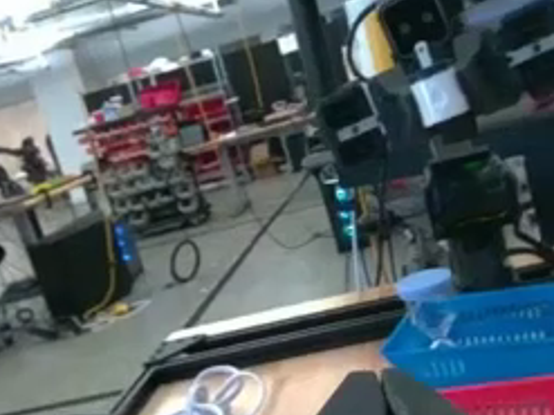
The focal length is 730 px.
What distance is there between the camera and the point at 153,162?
215.56 inches

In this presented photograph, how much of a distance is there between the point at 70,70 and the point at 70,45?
0.554ft

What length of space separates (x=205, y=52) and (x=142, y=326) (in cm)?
219.4

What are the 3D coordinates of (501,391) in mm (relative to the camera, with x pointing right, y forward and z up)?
(140, 438, -114)

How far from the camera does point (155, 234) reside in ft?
18.727

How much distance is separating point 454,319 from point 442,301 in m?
0.076

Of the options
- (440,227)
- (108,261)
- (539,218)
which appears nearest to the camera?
(440,227)

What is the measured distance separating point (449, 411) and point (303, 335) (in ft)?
2.191

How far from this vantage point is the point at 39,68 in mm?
5288

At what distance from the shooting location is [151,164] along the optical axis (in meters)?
5.477

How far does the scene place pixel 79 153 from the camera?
5.423m

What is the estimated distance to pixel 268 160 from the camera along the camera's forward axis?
569.9 centimetres

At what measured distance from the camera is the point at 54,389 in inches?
133.71

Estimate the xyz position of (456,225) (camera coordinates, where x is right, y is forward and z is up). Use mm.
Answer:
(171, 685, -18)

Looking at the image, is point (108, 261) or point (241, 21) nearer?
point (108, 261)

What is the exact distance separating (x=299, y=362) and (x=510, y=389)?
0.318 metres

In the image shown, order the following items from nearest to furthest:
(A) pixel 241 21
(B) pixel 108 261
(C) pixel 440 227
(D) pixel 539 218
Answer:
(C) pixel 440 227
(D) pixel 539 218
(B) pixel 108 261
(A) pixel 241 21

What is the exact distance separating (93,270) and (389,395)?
14.977 ft

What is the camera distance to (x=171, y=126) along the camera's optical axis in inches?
212.66

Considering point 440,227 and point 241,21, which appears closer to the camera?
point 440,227

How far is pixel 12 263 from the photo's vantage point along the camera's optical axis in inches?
192.91

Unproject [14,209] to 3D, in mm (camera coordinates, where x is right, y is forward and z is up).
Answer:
(-1635, 4645, -23)

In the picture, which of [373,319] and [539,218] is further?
[539,218]
